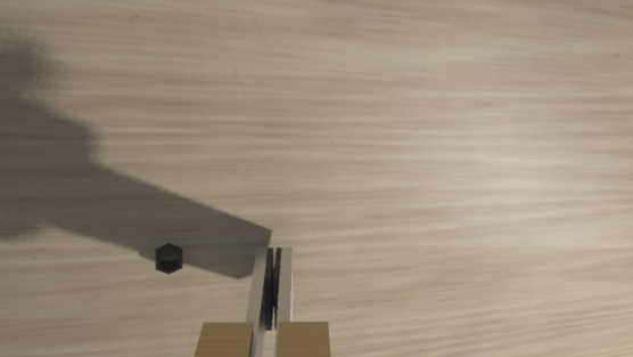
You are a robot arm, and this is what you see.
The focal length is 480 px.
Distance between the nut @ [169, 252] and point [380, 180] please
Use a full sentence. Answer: The distance from the nut @ [169, 252] to point [380, 180] is 8.3 cm.
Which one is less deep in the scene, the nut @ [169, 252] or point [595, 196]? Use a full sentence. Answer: Of point [595, 196] and the nut @ [169, 252], the one nearer the lens is the nut @ [169, 252].
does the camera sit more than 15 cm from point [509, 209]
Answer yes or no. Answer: Yes.
